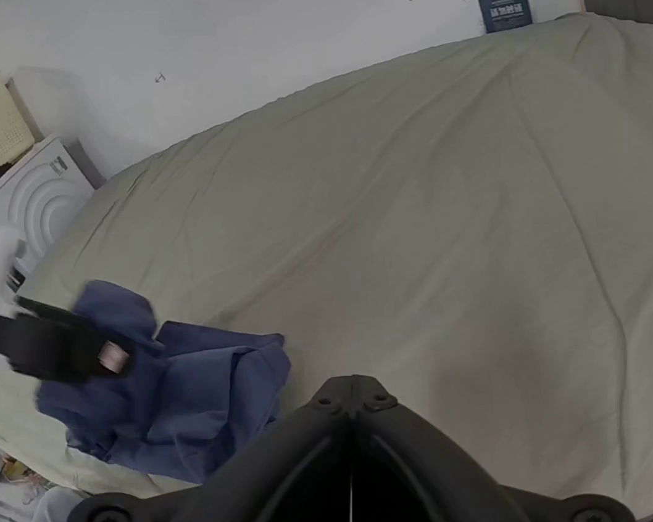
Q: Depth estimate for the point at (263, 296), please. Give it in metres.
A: About 0.406 m
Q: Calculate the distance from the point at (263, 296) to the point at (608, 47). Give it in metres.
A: About 0.806 m
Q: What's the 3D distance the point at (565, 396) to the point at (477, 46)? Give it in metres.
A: About 0.898 m
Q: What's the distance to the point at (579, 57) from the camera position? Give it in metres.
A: About 0.490 m
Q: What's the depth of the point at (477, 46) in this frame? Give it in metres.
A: About 0.755 m
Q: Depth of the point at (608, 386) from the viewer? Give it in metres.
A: About 0.188 m
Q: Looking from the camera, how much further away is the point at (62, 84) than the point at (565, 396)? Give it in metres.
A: About 0.998 m
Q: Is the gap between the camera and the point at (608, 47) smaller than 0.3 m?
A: No
